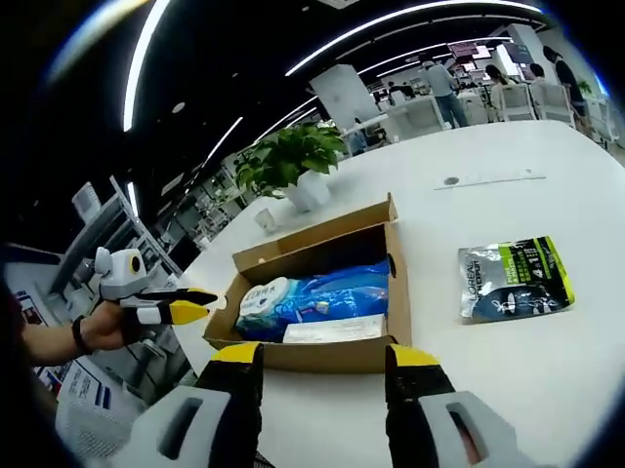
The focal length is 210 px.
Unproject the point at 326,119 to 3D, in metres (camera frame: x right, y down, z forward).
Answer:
(0.100, -3.768, 5.035)

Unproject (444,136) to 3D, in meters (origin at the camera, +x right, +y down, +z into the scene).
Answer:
(0.518, -0.492, 0.669)

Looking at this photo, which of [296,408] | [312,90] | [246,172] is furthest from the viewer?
[312,90]

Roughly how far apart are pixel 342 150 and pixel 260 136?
5907 mm

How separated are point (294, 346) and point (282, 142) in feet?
1.859

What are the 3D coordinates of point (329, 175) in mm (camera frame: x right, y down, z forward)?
(33, -381, 997)

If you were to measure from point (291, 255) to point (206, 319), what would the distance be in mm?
394

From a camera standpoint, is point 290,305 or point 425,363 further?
point 290,305

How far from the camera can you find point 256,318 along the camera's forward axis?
28.8cm

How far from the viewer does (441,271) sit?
0.250 metres

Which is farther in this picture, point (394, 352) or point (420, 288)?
point (420, 288)

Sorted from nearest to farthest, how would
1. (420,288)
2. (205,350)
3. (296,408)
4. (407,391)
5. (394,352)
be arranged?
1. (407,391)
2. (394,352)
3. (296,408)
4. (420,288)
5. (205,350)

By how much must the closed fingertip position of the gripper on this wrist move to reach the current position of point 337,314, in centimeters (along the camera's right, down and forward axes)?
(0.5, 1.6, 9.9)

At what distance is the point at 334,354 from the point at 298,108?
6395 mm

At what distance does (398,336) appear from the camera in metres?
0.149

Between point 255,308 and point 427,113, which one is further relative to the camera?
point 427,113

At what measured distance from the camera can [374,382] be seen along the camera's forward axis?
18.6 centimetres

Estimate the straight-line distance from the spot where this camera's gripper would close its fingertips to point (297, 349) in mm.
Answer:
76

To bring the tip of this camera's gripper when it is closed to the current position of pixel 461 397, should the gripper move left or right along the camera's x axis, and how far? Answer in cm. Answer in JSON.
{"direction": "right", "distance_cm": 3.1}

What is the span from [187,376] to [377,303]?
2.053 metres

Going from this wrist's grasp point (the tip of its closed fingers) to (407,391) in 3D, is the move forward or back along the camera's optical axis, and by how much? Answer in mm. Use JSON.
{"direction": "back", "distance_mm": 65}

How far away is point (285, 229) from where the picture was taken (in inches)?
27.62

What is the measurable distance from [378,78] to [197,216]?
6.925 meters

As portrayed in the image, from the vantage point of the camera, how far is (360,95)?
4189 mm

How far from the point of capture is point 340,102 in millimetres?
4399

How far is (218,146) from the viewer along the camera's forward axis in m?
4.850

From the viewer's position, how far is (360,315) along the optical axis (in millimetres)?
213
